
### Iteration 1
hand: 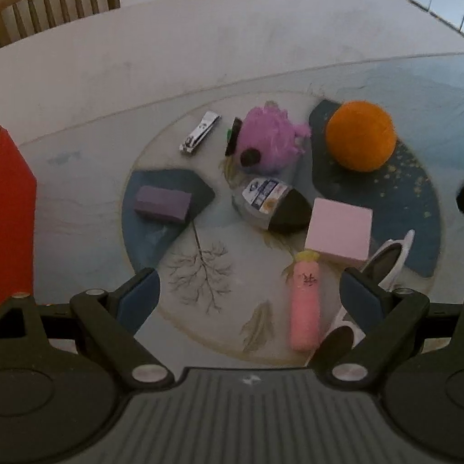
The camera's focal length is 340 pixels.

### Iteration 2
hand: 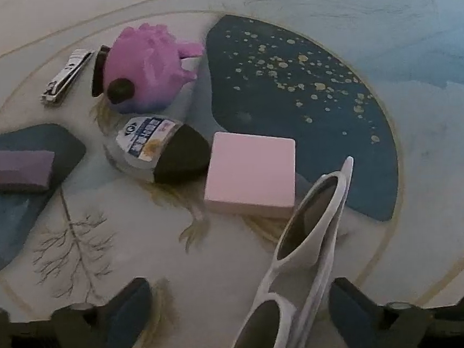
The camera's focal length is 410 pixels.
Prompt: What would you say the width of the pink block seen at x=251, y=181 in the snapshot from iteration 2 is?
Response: 42 mm

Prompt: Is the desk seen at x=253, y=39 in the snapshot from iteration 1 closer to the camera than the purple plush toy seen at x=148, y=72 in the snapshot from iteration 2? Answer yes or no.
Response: no

